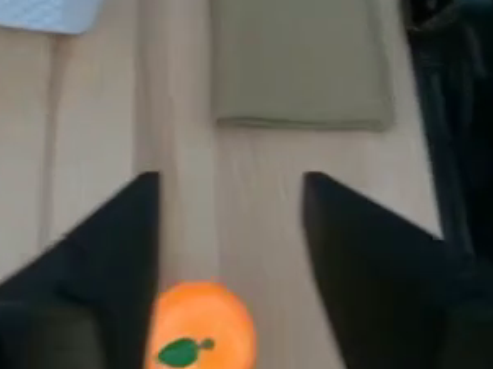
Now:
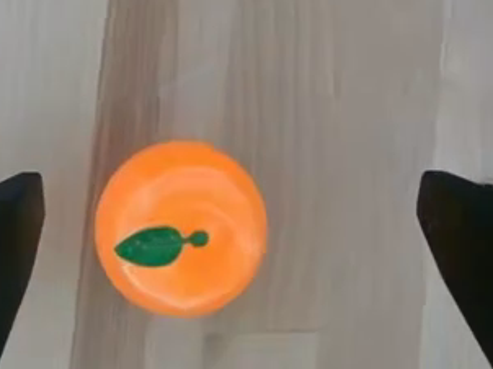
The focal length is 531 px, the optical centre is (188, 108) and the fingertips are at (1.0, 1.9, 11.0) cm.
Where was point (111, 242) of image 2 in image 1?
[152, 353]
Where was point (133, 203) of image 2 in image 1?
[164, 324]
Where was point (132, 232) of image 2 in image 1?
[165, 344]
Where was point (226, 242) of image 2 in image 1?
[226, 345]
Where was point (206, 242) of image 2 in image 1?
[213, 346]
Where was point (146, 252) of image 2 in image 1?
[175, 357]
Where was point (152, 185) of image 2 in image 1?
[175, 311]
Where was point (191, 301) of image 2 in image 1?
out of view
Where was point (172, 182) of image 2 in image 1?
[187, 306]
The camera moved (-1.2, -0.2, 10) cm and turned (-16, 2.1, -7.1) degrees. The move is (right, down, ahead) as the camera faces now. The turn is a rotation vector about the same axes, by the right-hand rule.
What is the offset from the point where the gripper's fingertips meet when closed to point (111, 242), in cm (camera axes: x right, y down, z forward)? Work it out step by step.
Same point in image 1: (152, 353)
Lens distortion: small
Without the rotation = (152, 353) rotated by (16, -2.1, 7.1) degrees = (117, 184)
Shift in y = 184 − 242 = -58 px
Pixels from centre = 184 − 108 = 76 px
Depth = (focal length × move down − pixels from centre × move ahead) / shift = (531 × (-0.2) − 76 × 10) / (-58) = (-106.2 − 760) / (-58) = -866.2 / (-58) = 14.9 cm
Right of the camera = (x − centre x) × depth / focal length = (111 − 188) × 14.9 / 531 = -2.2 cm
Down from the camera = (y − centre y) × depth / focal length = (242 − 108) × 14.9 / 531 = 3.8 cm
From the fingertips = (right, down, depth) − fingertips = (-2.2, 3.8, 14.9) − (1.0, 1.9, 11.0) = (-3.2, 1.9, 3.9) cm
Between the fingers? no
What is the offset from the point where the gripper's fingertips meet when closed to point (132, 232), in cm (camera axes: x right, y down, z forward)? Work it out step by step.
Same point in image 1: (165, 344)
Lens distortion: small
Without the rotation = (165, 344) rotated by (16, -2.1, 7.1) degrees = (130, 178)
Shift in y = 178 − 232 = -54 px
Pixels from centre = 178 − 108 = 70 px
Depth = (focal length × move down − pixels from centre × move ahead) / shift = (531 × (-0.2) − 70 × 10) / (-54) = (-106.2 − 700) / (-54) = -806.2 / (-54) = 14.9 cm
Right of the camera = (x − centre x) × depth / focal length = (132 − 188) × 14.9 / 531 = -1.6 cm
Down from the camera = (y − centre y) × depth / focal length = (232 − 108) × 14.9 / 531 = 3.5 cm
From the fingertips = (right, down, depth) − fingertips = (-1.6, 3.5, 14.9) − (1.0, 1.9, 11.0) = (-2.6, 1.6, 3.9) cm
Between the fingers? no
